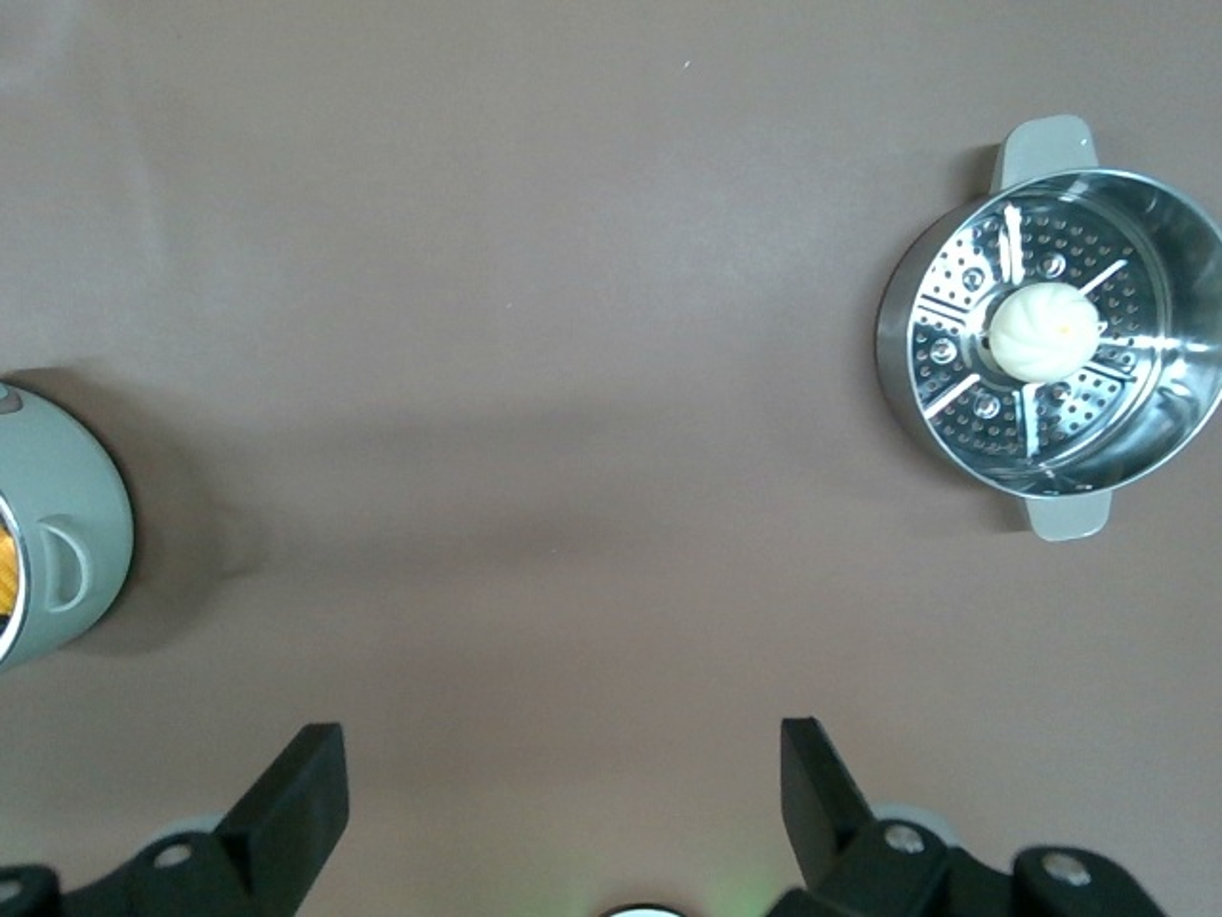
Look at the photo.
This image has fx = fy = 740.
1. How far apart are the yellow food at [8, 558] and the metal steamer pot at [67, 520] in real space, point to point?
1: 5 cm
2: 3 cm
1
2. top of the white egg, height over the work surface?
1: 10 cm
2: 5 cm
2
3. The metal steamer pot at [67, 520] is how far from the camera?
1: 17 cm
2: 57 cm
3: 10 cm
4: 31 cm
2
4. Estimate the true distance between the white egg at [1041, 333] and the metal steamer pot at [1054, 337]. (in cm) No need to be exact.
1 cm.
